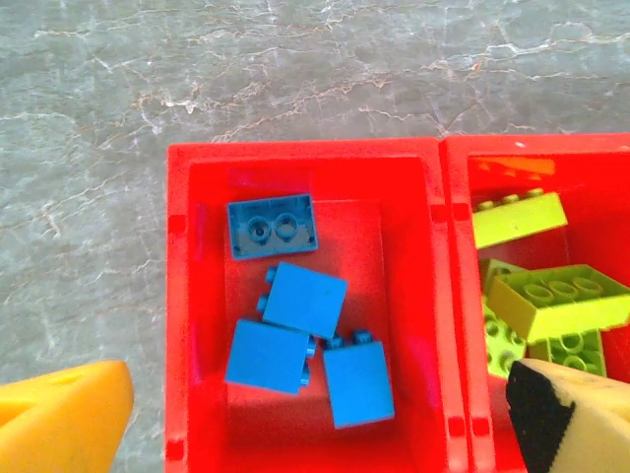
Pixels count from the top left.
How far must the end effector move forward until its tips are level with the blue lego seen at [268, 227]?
13.2 cm
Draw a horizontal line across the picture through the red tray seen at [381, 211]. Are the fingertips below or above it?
Below
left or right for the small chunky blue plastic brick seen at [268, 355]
Left
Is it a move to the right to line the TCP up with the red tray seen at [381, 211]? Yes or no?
Yes
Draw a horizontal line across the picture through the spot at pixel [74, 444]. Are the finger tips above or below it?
Above
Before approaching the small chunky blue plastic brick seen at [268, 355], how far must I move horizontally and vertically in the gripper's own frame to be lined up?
Left 2.4 cm / down 6.8 cm
